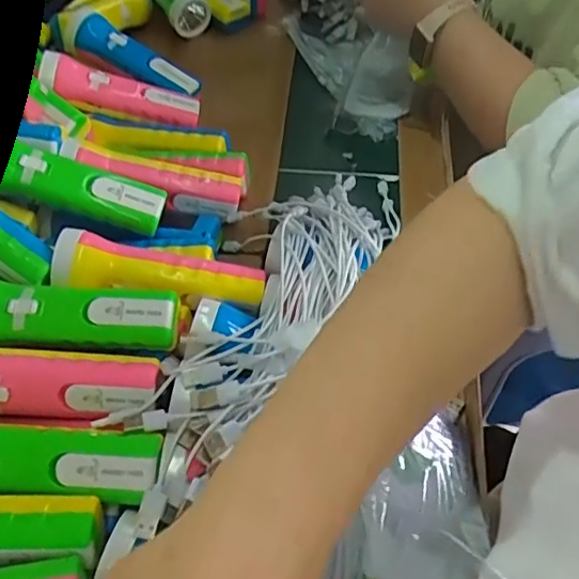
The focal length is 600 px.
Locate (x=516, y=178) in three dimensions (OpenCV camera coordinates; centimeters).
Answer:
(10.8, -5.3, 28.7)

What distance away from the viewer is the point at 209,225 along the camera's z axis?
56.0cm

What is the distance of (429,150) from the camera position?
0.644 meters

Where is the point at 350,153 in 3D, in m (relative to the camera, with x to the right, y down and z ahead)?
(0.067, -0.148, 0.658)

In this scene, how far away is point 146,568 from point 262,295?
0.845ft

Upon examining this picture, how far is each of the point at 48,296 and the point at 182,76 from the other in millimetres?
346

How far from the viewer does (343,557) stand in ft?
1.013

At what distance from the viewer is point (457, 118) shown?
0.608m

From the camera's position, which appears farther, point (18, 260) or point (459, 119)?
point (459, 119)

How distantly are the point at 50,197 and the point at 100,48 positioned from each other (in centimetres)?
28.0

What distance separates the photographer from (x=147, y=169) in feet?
1.794

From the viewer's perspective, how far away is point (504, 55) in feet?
1.832

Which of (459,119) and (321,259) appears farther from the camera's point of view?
(459,119)

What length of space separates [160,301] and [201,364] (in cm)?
5.4

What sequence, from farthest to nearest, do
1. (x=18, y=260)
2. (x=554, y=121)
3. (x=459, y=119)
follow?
(x=459, y=119)
(x=18, y=260)
(x=554, y=121)

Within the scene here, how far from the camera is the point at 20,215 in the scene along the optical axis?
1.659 feet

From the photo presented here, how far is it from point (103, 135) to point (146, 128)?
0.148ft

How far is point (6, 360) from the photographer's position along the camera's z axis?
1.331 ft

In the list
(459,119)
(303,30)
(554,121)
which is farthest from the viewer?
(303,30)

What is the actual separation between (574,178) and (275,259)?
11.12 inches

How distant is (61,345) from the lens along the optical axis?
1.407 ft

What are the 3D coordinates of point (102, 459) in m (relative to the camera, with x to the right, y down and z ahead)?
(-0.114, 0.104, 0.368)

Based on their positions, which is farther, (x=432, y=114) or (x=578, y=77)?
(x=432, y=114)
